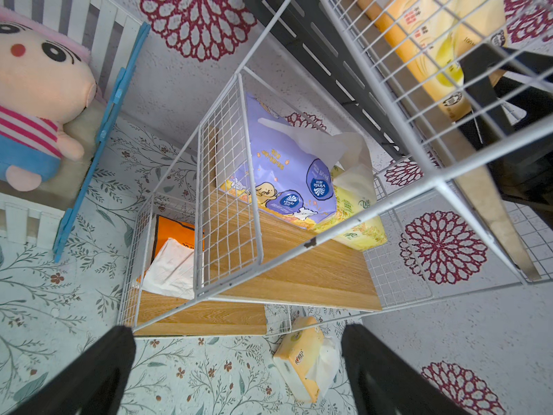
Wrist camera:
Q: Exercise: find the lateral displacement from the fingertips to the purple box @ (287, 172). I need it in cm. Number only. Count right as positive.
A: +4
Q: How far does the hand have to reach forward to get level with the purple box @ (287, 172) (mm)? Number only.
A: 159
